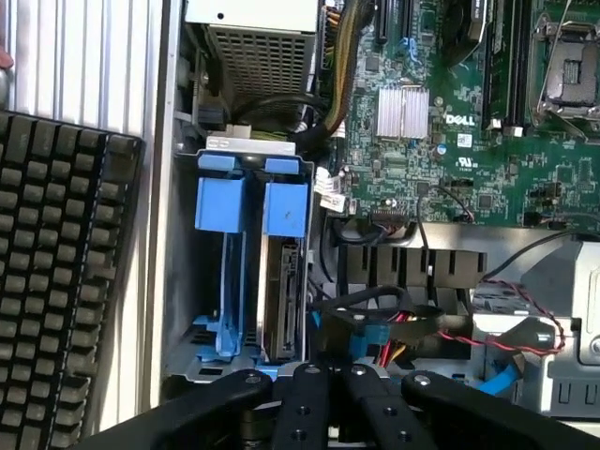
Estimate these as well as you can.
direction to move the disk to reach the finned silver heatsink, left or right: right
direction to move the finned silver heatsink to reach the blue cage, left or right: left
The way the blue cage must go, vertically in the frame, to land at the finned silver heatsink is up.
With the blue cage as reference, camera depth of the finned silver heatsink: farther.
Pushing the finned silver heatsink to the disk moves it, in depth from the camera, closer
Vertical direction in the photo, the disk to the finned silver heatsink: up.
